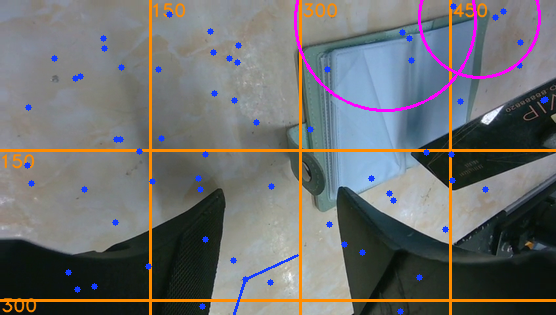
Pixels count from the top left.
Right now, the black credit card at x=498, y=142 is 14 cm from the gripper tips.
